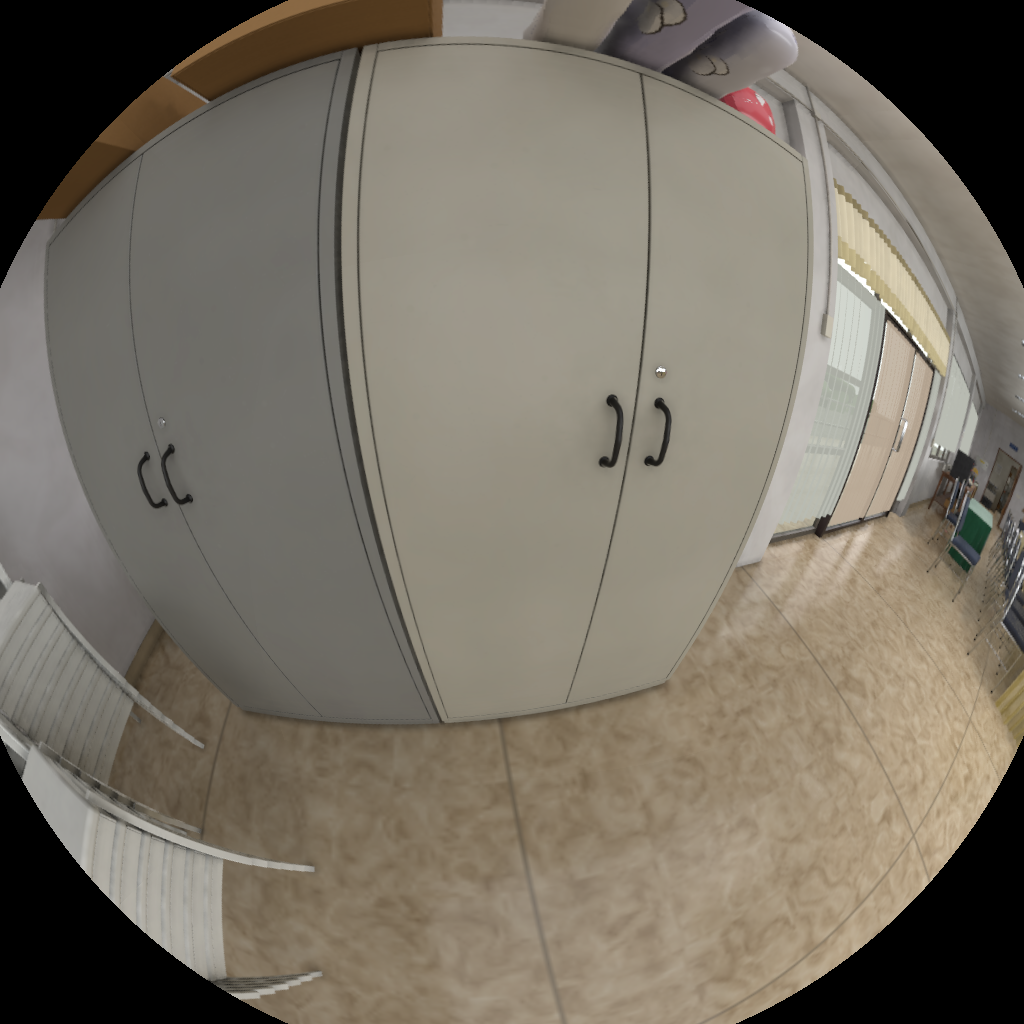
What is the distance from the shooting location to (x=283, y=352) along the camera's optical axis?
0.38 m

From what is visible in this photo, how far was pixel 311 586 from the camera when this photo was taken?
2.020ft

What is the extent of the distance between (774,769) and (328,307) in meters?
1.84

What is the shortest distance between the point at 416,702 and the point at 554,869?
2.357 feet

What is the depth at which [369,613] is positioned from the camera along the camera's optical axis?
67.9 cm

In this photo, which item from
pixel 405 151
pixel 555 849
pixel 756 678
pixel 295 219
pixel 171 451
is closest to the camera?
pixel 405 151

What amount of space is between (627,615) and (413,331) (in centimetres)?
80.3

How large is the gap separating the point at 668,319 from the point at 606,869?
4.615ft

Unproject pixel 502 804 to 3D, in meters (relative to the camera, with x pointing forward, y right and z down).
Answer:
(0.798, -0.031, 0.943)

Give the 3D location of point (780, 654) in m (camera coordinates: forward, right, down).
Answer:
(1.194, 1.336, 0.709)

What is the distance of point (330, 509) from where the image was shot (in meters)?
0.53

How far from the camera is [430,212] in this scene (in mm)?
316

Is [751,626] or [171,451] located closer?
[171,451]

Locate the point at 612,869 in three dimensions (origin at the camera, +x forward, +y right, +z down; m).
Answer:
(0.573, 0.307, 1.091)

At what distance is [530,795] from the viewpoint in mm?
826

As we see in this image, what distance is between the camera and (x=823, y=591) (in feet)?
4.92

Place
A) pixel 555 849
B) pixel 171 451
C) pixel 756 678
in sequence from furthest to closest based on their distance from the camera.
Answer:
pixel 756 678, pixel 555 849, pixel 171 451

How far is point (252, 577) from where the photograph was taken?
22.82 inches

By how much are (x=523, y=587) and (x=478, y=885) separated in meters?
0.96

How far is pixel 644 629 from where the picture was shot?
0.88 metres

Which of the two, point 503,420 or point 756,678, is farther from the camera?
point 756,678

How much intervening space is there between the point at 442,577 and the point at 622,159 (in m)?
0.81

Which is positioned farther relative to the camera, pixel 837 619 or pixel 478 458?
pixel 837 619
